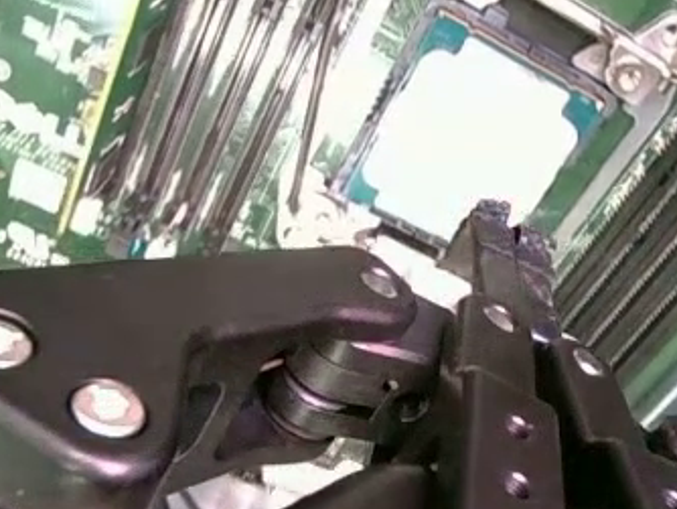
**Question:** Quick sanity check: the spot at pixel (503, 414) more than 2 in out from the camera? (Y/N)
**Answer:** Y

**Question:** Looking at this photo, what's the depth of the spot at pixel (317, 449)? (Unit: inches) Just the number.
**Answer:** 4.3

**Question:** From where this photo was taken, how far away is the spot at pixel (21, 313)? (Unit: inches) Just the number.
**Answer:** 3.1

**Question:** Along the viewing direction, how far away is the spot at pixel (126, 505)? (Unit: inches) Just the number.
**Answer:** 2.8

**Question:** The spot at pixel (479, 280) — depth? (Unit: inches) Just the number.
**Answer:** 5.2

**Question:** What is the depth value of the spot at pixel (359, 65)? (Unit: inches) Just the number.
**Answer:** 7.8

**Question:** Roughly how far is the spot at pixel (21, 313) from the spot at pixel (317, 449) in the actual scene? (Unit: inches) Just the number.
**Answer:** 1.8

